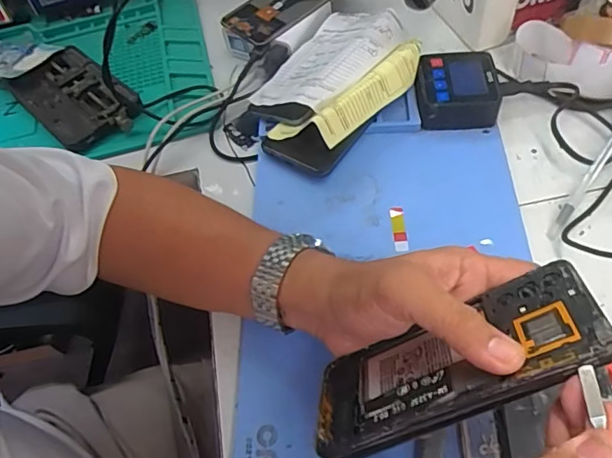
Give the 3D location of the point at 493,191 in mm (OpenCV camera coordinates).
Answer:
(160, -32, 443)

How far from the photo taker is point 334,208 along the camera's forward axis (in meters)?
0.44

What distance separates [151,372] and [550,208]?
0.46 metres

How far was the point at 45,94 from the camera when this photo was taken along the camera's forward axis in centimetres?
56.1

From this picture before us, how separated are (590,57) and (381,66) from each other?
0.18m

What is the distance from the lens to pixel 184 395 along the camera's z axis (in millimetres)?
569

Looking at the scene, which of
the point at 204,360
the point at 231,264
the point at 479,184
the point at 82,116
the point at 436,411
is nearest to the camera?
the point at 436,411

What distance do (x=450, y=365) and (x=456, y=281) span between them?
0.05m

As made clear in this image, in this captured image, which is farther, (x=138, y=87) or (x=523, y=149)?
(x=138, y=87)

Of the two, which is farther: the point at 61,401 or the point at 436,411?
the point at 61,401

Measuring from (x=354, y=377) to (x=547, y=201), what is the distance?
0.24m

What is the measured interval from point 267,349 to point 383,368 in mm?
107

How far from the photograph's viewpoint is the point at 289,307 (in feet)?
1.10

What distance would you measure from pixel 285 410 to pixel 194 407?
0.805ft

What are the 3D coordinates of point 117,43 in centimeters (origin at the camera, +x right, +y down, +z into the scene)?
(-22.6, -22.3, 62.0)

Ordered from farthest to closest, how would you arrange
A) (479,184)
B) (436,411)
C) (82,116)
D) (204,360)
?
(204,360) > (82,116) > (479,184) > (436,411)

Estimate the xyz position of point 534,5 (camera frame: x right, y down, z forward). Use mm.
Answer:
(224, -220, 509)

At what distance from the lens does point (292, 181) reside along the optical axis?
0.46 meters

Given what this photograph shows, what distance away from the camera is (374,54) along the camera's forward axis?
0.47m

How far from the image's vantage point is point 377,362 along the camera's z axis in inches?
12.40

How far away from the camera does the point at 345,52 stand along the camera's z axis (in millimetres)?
481

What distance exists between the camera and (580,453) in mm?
198

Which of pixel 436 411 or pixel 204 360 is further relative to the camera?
pixel 204 360
